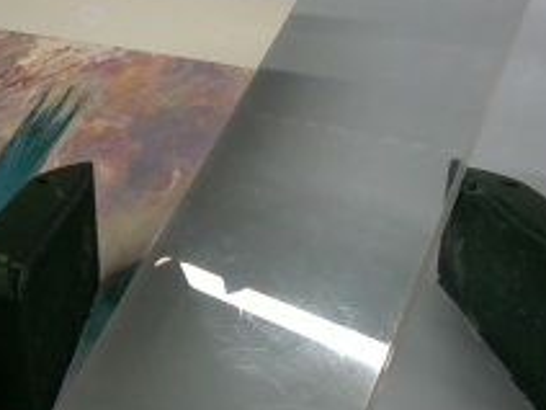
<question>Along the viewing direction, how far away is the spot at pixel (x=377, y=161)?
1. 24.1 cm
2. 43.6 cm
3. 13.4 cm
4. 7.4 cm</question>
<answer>3</answer>
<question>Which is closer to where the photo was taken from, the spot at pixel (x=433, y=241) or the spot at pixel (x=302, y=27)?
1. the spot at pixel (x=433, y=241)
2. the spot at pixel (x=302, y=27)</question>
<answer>1</answer>
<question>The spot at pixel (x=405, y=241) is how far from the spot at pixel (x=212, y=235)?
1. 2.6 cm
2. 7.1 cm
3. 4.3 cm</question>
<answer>3</answer>
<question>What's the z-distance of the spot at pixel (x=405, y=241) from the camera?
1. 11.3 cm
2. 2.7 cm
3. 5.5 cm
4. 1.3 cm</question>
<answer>1</answer>
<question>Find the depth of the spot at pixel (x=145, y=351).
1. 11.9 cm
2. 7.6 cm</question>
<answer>1</answer>
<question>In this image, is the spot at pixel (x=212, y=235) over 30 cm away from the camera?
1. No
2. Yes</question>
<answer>1</answer>
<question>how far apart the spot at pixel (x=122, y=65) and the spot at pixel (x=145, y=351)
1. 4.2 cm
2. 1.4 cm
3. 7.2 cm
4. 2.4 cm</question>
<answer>3</answer>
